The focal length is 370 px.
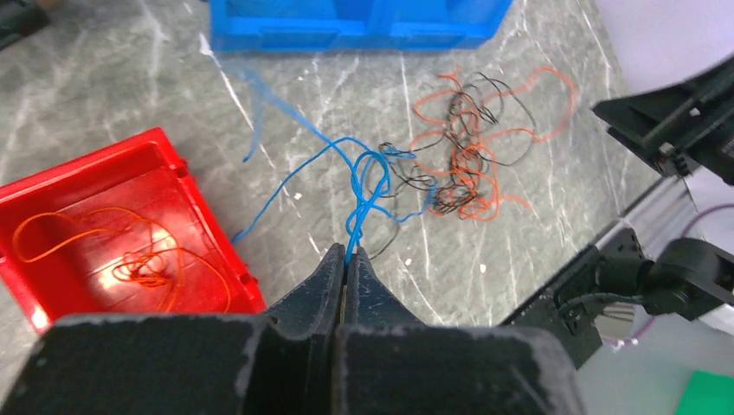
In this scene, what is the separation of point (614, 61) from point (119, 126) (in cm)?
70.7

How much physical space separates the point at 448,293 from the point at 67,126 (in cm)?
40.2

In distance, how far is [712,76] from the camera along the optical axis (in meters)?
0.334

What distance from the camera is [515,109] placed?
0.506 meters

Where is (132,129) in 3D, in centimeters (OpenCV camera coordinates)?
(-20.0, -6.9, 31.8)

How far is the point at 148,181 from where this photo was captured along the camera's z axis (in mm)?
317

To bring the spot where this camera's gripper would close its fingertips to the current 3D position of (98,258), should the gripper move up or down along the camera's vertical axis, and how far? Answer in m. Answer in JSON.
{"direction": "down", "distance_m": 0.022}

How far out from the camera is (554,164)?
1.737 feet

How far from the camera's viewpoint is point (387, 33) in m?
0.366

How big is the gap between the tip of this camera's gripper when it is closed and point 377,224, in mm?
258

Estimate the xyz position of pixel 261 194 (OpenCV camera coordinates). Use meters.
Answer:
(-0.100, -0.014, 0.359)

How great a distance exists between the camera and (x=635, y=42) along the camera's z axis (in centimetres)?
61.2

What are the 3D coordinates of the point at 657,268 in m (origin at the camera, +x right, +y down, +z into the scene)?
(0.350, 0.071, 0.444)

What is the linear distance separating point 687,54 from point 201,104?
0.699 m

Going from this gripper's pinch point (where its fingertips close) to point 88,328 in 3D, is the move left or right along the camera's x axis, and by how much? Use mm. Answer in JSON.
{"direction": "left", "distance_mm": 19}

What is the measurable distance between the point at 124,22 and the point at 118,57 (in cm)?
3.3

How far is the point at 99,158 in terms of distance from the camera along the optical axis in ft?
0.792

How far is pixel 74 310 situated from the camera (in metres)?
0.256

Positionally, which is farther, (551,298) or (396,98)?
(551,298)

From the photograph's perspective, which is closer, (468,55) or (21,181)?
(21,181)

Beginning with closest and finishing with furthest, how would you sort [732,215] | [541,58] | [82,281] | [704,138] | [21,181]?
[21,181] → [82,281] → [704,138] → [541,58] → [732,215]

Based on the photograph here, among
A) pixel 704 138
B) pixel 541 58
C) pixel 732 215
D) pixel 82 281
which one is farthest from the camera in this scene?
pixel 732 215

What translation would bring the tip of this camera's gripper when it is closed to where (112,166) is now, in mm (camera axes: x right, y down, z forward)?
(-170, -47, 107)

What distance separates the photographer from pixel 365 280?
0.338ft

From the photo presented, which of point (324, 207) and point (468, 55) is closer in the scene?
point (324, 207)

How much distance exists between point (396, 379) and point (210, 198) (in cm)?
34.2

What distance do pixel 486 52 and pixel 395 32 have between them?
0.181 meters
